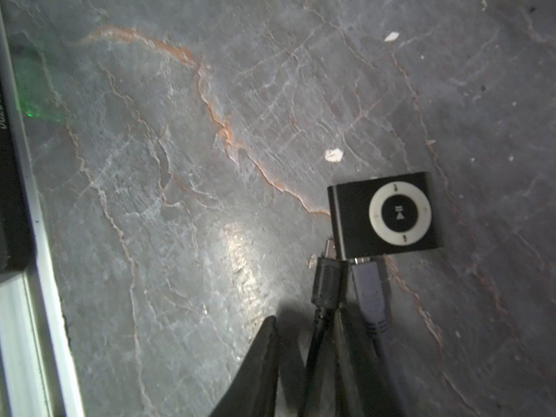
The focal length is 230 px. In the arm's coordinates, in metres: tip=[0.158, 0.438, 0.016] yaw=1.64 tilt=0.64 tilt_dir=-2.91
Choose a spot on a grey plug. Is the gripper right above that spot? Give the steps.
Grey plug: pixel (369, 288)
Where the gripper would land: (305, 330)
Offset right in the image ≈ 0.027 m
Offset up in the image ≈ 0.018 m
Image right, in the arm's axes = (cos(yaw), sin(yaw)) = (cos(1.64), sin(1.64)) = (-0.069, 0.998)
Image up, in the arm's axes = (-sin(yaw), cos(yaw)) = (-0.998, -0.069)
Move = offset right * image right + offset up * image up = 0.027 * (-0.069, 0.998) + 0.018 * (-0.998, -0.069) = (-0.020, 0.026) m
New position = tip + move = (0.158, 0.438) + (-0.020, 0.026) = (0.138, 0.464) m
Distance to move = sqrt((-0.020)^2 + 0.026^2) = 0.033 m
Lined up (within 0.02 m)? 0.033 >= 0.02, so no
